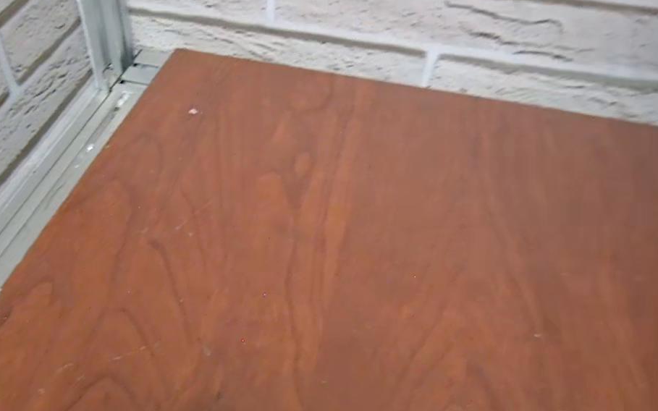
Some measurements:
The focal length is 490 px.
- i need the depth for point (334, 94)
[millimetres] A rough figure will do.
- 431mm.
- Quick one: depth of point (174, 304)? [millimetres] A rough figure will do.
- 266mm.
- For the log: distance between point (174, 304) and point (106, 241)? [millimetres] A rough figure will do.
- 66mm.
- Need depth of point (106, 241) from the camera. [millimetres] A rough figure will do.
- 290mm.
- In terms of depth, which comes first from the camera: point (340, 378) or point (612, 7)?
- Point (340, 378).
- In this picture, how far from the camera is point (415, 15)? [millimetres] A rough figure will do.
- 444mm.
